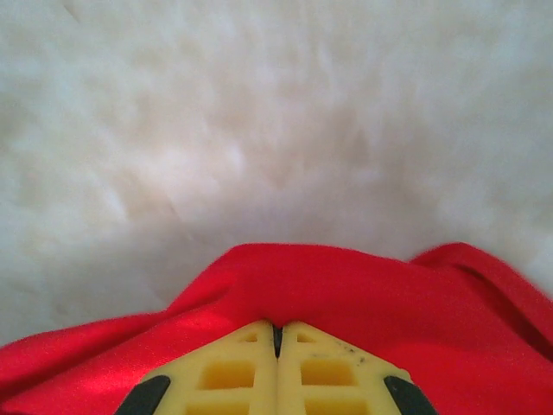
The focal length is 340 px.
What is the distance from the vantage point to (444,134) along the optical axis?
0.628 ft

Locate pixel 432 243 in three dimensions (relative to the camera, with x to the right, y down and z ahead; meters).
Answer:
(0.085, 0.018, 0.185)

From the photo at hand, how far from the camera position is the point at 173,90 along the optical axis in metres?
0.226

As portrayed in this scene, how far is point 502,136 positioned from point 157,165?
20.5 cm

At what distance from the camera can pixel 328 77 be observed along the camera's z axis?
20.8 centimetres

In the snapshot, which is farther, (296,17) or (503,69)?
(296,17)

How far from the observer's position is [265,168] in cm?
20.7

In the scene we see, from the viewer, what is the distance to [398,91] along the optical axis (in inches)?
7.85

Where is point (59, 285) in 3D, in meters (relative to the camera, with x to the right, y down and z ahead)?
(-0.143, 0.049, 0.221)

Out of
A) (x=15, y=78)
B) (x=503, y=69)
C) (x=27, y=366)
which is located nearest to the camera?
(x=27, y=366)

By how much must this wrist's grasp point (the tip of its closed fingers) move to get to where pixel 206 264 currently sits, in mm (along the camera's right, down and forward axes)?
(-43, -3, 112)

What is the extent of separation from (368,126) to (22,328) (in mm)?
256

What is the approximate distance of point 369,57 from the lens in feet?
0.674

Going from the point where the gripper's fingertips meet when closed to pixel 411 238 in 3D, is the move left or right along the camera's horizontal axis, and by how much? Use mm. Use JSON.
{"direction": "right", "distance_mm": 74}

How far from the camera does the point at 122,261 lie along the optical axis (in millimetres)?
215

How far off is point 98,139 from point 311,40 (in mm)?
157

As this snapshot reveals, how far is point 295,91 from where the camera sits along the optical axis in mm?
211

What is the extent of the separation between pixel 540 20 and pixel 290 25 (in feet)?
0.469

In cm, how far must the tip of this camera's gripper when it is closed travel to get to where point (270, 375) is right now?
3.0

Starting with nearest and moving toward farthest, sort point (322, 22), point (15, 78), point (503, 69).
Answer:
1. point (503, 69)
2. point (322, 22)
3. point (15, 78)

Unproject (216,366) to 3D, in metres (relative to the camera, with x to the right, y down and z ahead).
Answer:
(-0.013, 0.032, 0.071)

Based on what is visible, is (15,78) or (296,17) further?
(15,78)

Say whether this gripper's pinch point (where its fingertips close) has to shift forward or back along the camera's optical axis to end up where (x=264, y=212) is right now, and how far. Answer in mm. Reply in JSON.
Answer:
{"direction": "forward", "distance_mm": 110}

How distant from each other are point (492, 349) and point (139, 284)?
0.193m

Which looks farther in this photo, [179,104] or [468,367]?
[179,104]

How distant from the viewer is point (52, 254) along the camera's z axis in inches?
8.85

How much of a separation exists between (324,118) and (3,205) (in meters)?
0.229
